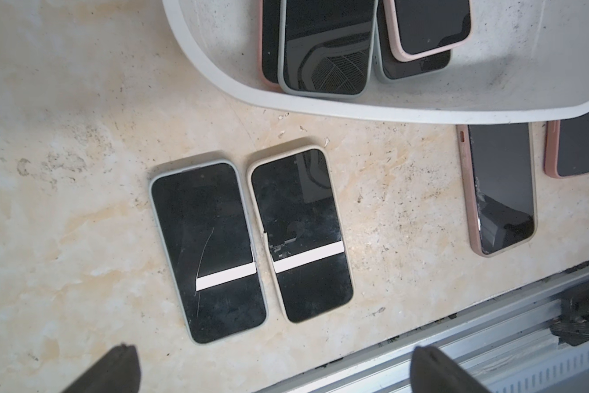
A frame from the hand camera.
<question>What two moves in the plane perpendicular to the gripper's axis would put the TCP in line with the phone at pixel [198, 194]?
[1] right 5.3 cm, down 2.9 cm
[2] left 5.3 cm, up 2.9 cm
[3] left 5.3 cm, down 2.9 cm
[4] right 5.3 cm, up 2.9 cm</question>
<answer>3</answer>
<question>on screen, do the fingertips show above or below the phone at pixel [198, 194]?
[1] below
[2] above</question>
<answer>1</answer>
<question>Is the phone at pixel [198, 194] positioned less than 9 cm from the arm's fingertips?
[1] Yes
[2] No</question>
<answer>2</answer>
